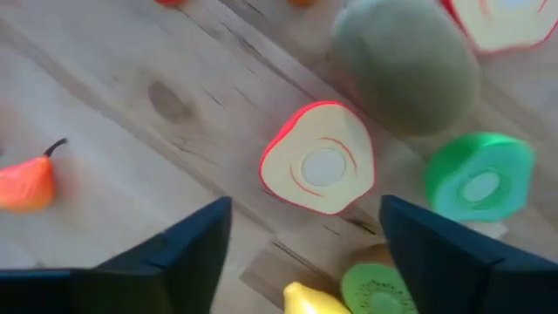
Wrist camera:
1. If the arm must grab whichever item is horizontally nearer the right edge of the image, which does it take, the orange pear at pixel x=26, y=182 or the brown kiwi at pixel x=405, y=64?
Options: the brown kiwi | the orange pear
the brown kiwi
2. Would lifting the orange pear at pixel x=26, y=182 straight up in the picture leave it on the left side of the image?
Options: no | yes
yes
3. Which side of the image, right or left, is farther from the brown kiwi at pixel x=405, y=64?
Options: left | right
left
